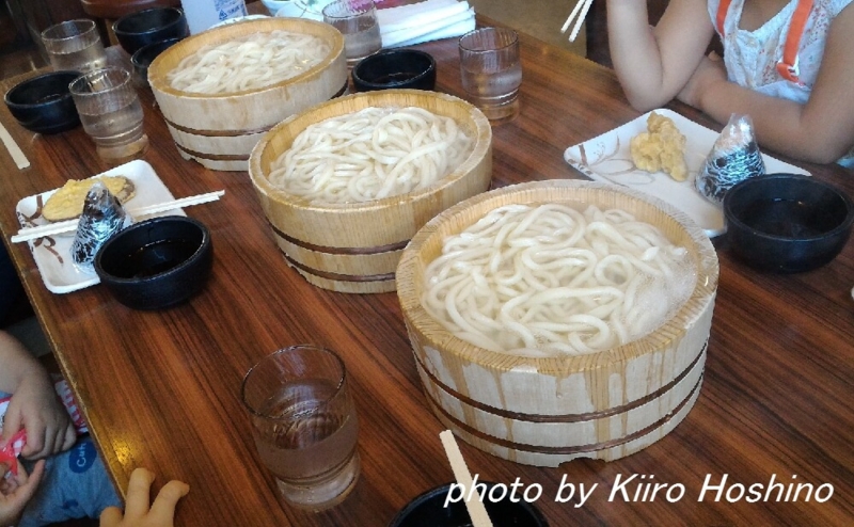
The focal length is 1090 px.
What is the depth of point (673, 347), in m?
0.709
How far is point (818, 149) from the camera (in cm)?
99.1
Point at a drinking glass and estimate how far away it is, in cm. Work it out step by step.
Pixel: (304, 424)
Edge pixels: (285, 349), (326, 507)
Size in the image = √((326 - 285)² + (507 - 349)²) = 163 px
Real size ≈ 11.2 cm
Distance from the camera = focal length × real size / size in the image = 1090 × 11.2 / 163 = 74.9 cm
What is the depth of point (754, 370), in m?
0.801
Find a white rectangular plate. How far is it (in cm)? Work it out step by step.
Pixel: (658, 184)
Edge pixels: (566, 149), (807, 173)
Size in the image = √((807 - 566)² + (173 - 149)²) = 242 px
Real size ≈ 22.5 cm
Distance from the camera = focal length × real size / size in the image = 1090 × 22.5 / 242 = 101.3 cm
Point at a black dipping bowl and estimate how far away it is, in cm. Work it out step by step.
Pixel: (156, 261)
Edge pixels: (98, 276), (212, 246)
Size in the image = √((212 - 98)² + (276 - 246)²) = 118 px
Real size ≈ 10.3 cm
Distance from the camera = focal length × real size / size in the image = 1090 × 10.3 / 118 = 95.1 cm
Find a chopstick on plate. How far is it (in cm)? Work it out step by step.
Pixel: (133, 213)
Edge pixels: (10, 239), (223, 192)
Size in the image = √((223 - 10)² + (239 - 192)²) = 218 px
Real size ≈ 20.5 cm
Distance from the camera = focal length × real size / size in the image = 1090 × 20.5 / 218 = 102.5 cm
